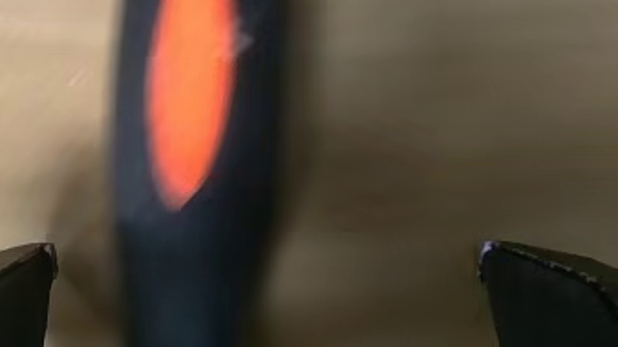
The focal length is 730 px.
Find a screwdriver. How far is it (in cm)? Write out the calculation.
Position in the image: (200, 83)
Edges: (114, 201), (275, 212)
Size in pixels = sqrt((275 - 114)^2 + (212 - 201)^2) = 161 px
Physical size: about 2.1 cm
Distance from the camera = focal length * physical size / size in pixels = 730 * 2.1 / 161 = 9.5 cm
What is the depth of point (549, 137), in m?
0.11
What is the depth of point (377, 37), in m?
0.11
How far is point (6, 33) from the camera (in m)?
0.12
